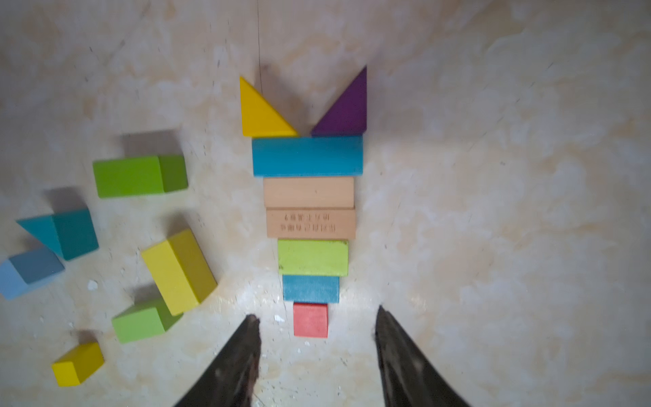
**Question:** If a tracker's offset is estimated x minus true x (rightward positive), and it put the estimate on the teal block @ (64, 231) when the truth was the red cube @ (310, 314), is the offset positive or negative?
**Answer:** negative

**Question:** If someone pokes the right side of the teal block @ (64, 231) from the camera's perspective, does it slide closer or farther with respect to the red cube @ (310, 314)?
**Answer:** farther

